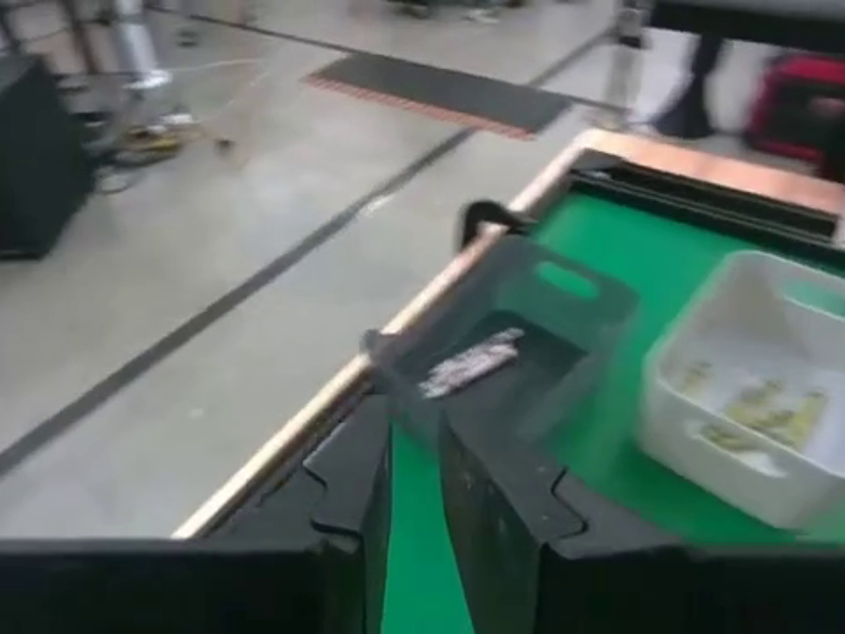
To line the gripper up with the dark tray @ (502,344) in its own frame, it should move 11 cm right and 14 cm down.
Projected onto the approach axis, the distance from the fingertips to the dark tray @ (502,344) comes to 38 cm.
